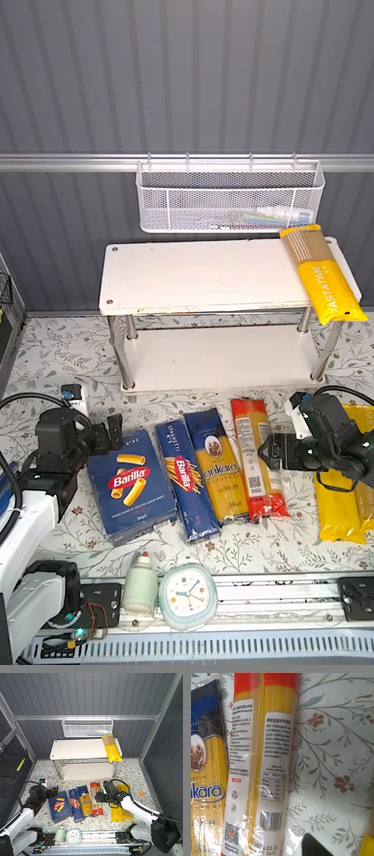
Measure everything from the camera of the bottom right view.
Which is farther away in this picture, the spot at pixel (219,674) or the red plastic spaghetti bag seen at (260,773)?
It would be the spot at pixel (219,674).
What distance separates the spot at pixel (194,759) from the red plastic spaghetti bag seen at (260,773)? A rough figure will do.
About 11cm.
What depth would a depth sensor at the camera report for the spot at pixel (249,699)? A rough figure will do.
Roughly 16cm from the viewpoint.
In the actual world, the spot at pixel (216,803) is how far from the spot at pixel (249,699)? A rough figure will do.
They're about 14cm apart.
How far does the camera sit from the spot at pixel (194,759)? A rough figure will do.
Depth: 17cm.
